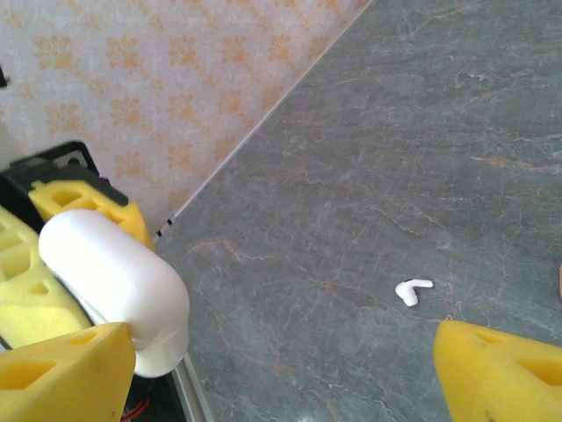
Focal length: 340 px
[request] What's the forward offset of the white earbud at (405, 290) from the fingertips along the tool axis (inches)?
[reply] Approx. 7.0 inches.
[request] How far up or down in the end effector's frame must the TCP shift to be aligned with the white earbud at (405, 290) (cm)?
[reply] Shift 12.9 centimeters down.
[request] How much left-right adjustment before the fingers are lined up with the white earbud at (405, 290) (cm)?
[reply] 10.8 centimeters right, approximately.
